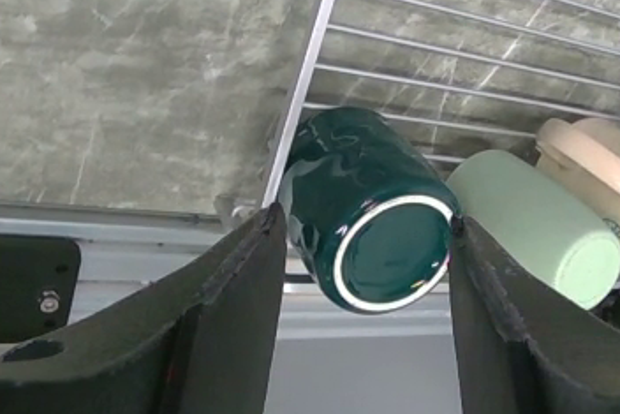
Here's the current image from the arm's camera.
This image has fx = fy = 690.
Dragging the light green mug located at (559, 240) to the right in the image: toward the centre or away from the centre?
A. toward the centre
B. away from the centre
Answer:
B.
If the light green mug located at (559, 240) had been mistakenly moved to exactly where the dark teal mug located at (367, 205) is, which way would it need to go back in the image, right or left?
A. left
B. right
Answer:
B.
